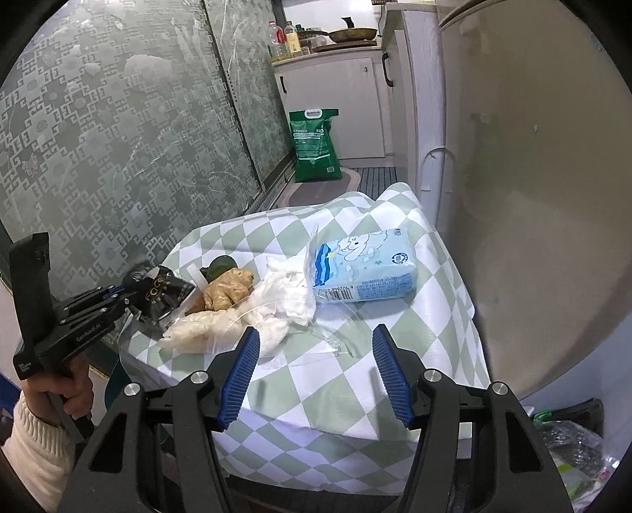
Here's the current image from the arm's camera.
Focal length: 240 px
the blue tissue pack seen at x=363, y=264 width estimate: 6.9 cm
which farther the blue tissue pack seen at x=363, y=264 vs the ginger root seen at x=229, y=290: the ginger root
